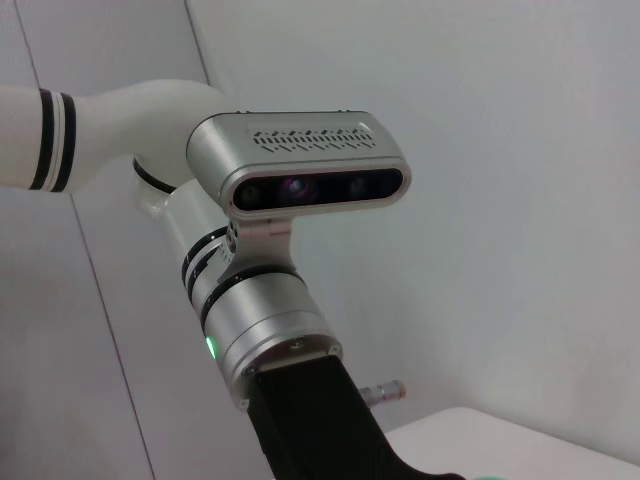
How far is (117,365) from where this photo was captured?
45.24 inches

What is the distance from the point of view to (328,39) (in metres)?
0.945

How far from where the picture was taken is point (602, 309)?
656 mm

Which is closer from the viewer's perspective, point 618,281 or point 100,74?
point 618,281

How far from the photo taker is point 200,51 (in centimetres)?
130.6

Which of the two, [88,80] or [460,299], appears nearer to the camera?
[460,299]

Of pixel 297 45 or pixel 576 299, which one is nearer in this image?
pixel 576 299

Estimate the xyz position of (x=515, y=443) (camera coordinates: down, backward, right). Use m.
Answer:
(0.247, -0.745, 0.230)

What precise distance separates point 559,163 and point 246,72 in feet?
2.333

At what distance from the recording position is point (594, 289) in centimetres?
65.9

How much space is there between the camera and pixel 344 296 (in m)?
1.083

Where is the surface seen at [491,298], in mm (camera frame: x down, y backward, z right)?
(74, -787, 213)

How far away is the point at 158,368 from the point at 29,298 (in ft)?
0.882

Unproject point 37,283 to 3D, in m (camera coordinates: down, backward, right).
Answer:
(0.075, -1.084, -0.513)

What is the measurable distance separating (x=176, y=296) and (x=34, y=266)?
25.9 cm

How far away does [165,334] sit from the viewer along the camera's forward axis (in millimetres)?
1194

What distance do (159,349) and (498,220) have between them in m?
0.736

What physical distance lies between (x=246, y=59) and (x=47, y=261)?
1.719ft

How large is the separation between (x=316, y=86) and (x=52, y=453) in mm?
802

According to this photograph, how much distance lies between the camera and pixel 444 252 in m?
0.841

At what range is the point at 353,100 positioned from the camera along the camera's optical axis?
927mm
